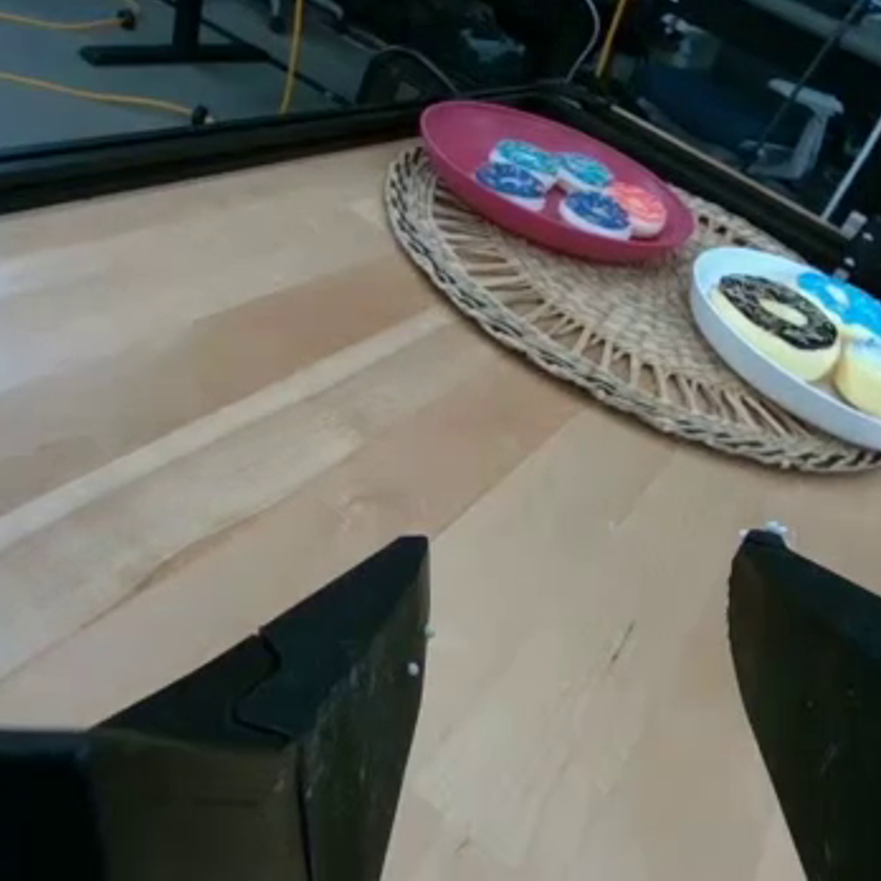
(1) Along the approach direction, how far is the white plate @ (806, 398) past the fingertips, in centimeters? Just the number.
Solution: 32.2
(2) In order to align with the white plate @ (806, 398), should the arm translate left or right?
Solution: right
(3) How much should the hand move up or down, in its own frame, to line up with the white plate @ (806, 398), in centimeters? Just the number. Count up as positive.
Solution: -7.6
